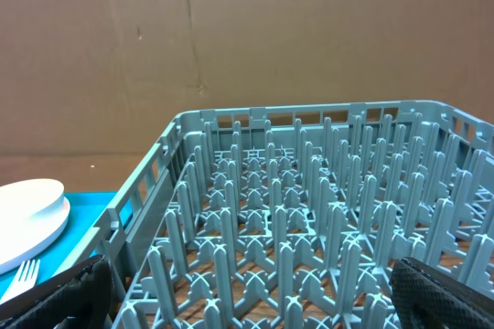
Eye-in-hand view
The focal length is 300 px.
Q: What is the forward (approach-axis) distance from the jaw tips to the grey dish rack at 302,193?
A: 31.0 centimetres in the pointing direction.
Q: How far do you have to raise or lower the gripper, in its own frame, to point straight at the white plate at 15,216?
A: The TCP, moving up or down in gripper coordinates to center on the white plate at 15,216, needs to go 14.3 centimetres down.
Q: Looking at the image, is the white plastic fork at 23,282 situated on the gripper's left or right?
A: left
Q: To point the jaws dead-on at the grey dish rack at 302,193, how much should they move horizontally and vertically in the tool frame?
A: To line the gripper up with the grey dish rack at 302,193 in its own frame, it should move 7.3 centimetres right and 15.2 centimetres down.
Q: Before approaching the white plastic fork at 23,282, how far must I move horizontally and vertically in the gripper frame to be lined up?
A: It's 24.9 centimetres left and 18.0 centimetres down in the gripper's frame.
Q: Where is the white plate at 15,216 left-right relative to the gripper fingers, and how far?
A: From here, 29.8 centimetres left.
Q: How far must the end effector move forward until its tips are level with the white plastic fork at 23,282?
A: About 16.2 centimetres.
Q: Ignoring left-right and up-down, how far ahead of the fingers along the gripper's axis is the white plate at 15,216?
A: 23.3 centimetres or so.
